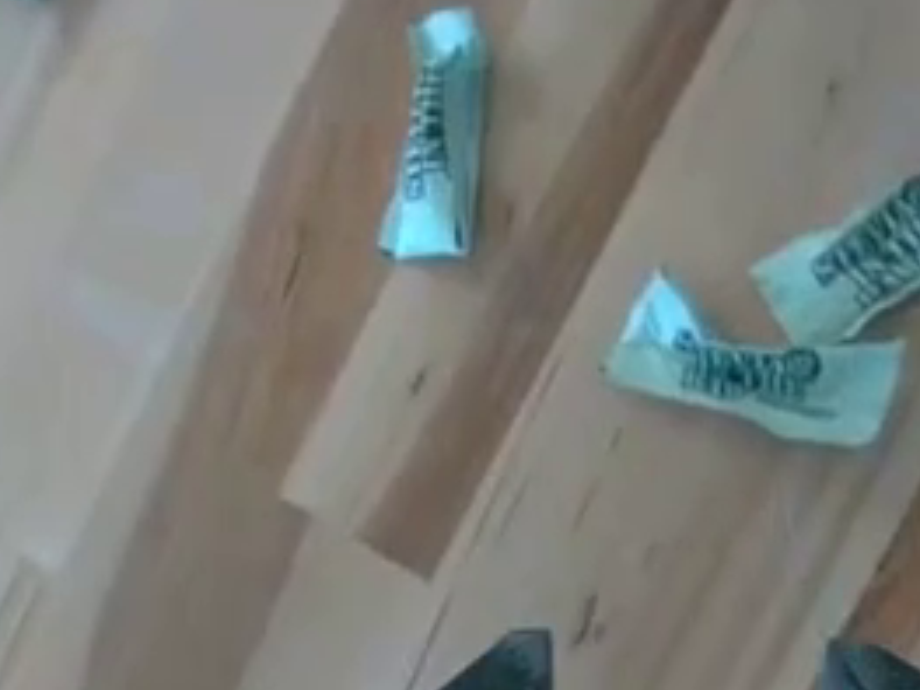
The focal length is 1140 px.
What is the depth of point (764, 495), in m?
0.254
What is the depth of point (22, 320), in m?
0.292
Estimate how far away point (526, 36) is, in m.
0.269
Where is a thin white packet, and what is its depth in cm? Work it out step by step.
Pixel: (813, 390)
Opposite edges: (623, 327), (888, 405)
Apparent size = sqrt((888 - 623)**2 + (405 - 327)**2) = 276 px
Physical size ~ 6.1 cm
Depth = focal length * physical size / apparent size = 1140 * 6.1 / 276 = 25.2 cm
